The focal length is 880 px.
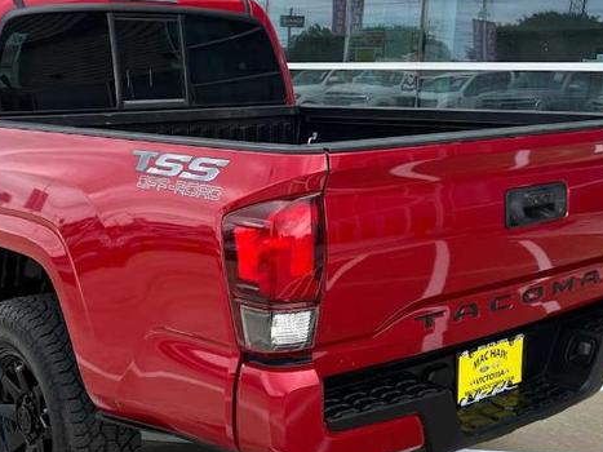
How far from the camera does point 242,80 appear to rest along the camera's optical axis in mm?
4258

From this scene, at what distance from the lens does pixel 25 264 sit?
3.26 meters

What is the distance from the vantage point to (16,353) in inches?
113

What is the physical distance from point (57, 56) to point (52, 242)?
1140mm

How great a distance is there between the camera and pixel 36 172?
2759mm

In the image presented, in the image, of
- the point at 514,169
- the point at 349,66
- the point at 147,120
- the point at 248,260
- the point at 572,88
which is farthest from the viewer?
the point at 349,66

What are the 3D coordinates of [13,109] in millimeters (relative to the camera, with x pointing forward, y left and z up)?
(3388, 1122, 458)

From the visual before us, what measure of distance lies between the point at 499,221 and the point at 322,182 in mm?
681

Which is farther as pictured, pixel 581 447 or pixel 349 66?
pixel 349 66

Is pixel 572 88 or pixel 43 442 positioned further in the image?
pixel 572 88

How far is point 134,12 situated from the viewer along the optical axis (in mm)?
3763

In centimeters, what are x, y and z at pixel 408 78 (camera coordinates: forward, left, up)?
(1047, -121, 168)

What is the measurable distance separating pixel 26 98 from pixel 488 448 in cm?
244

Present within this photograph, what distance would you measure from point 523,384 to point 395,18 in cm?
818

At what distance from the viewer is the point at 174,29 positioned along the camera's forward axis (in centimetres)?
392

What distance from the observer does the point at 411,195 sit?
2.32 meters

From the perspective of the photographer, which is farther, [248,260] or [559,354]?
[559,354]

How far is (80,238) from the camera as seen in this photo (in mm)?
2557

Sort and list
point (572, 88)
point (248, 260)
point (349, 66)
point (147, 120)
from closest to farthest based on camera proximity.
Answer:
point (248, 260) → point (147, 120) → point (572, 88) → point (349, 66)

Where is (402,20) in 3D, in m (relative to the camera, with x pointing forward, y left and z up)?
(10.50, -1.13, 2.34)

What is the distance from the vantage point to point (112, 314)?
97.8 inches

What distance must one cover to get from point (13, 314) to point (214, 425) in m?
0.95

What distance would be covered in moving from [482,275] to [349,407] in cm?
58
